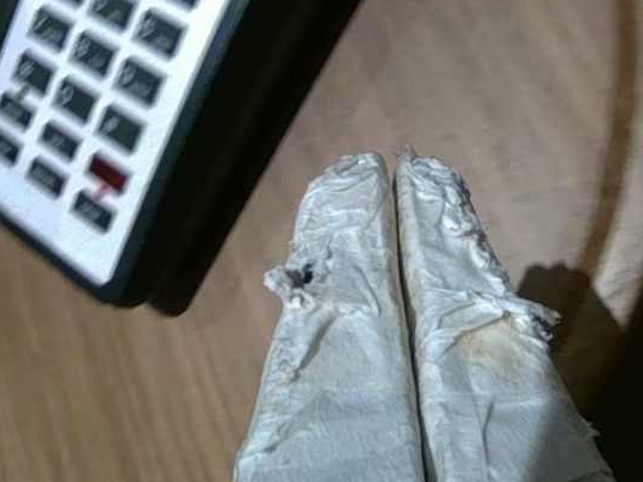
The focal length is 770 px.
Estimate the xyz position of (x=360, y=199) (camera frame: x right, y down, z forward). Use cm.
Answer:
(0.5, -0.6, 10.2)

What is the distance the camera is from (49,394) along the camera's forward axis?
275mm

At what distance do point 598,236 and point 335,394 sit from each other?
0.458ft

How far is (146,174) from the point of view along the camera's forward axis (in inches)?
8.71

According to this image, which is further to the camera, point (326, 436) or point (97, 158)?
point (97, 158)

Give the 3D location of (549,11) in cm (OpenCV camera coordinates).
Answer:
(6.2, -6.3, 20.7)

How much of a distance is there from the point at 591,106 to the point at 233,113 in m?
0.10

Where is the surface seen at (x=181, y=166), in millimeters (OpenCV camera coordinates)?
(-40, -22, 220)

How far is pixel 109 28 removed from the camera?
0.741 feet

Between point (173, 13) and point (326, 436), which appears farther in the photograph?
point (173, 13)

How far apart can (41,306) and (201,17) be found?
129 millimetres

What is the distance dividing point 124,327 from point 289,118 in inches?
3.59

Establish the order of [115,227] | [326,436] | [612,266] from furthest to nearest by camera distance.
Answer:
[115,227], [612,266], [326,436]

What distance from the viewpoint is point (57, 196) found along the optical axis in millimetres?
237

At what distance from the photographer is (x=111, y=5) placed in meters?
0.23

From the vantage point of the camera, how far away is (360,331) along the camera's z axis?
8.6cm

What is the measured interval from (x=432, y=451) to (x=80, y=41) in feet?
0.63

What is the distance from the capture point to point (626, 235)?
0.639 ft

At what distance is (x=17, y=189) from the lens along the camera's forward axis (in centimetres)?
24.6

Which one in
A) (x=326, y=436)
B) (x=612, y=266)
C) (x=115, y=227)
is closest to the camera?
(x=326, y=436)

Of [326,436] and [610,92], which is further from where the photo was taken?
[610,92]

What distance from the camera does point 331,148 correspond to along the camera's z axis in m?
0.24
